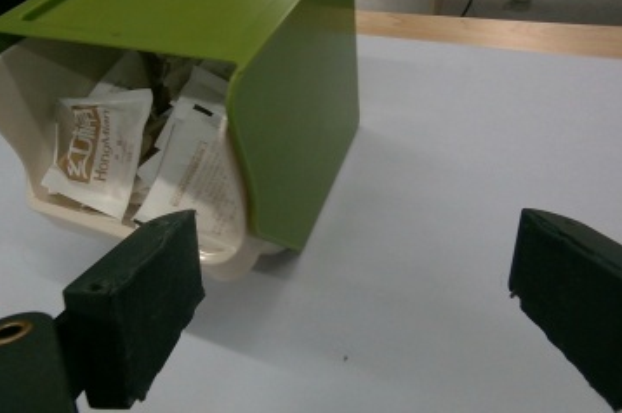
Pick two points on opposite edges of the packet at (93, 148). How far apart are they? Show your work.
Physical size: about 5.6 cm
Edge pixels: (81, 204), (106, 94)
Size in pixels = sqrt((106 - 81)^2 + (204 - 94)^2) = 113 px
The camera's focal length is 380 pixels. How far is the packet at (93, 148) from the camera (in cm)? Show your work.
Distance = focal length * physical size / size in pixels = 380 * 5.6 / 113 = 18.8 cm
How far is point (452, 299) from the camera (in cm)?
20.1
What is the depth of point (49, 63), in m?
0.19
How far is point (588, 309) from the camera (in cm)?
7.1
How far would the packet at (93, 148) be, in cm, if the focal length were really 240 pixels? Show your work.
Distance = focal length * physical size / size in pixels = 240 * 5.6 / 113 = 11.9 cm
